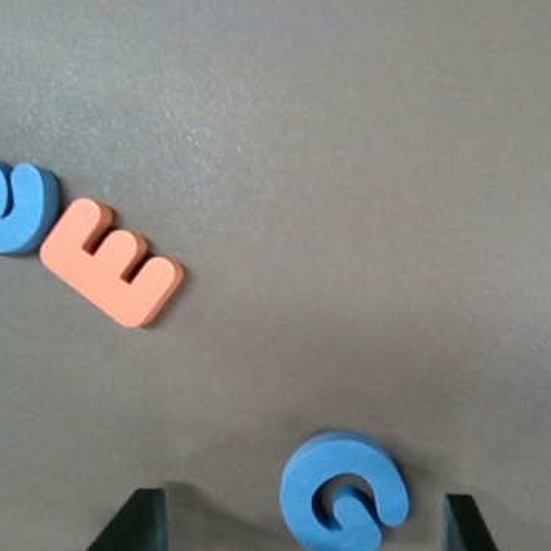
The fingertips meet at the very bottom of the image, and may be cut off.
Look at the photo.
In the image from the wrist camera, what shift lines the gripper up on the round blue letter located at [344, 496]?
Answer:
1.1 centimeters right and 1.5 centimeters up
For the fingertips to meet the orange letter located at [113, 261], what sideways, vertical and forward/back shift is required?
(a) 4.6 centimeters right, 7.4 centimeters down and 1.1 centimeters back
(b) 4.6 centimeters left, 7.4 centimeters down and 1.1 centimeters back
(c) 4.6 centimeters left, 7.4 centimeters up and 1.1 centimeters back
(d) 4.6 centimeters right, 7.4 centimeters up and 1.1 centimeters back
Answer:
c
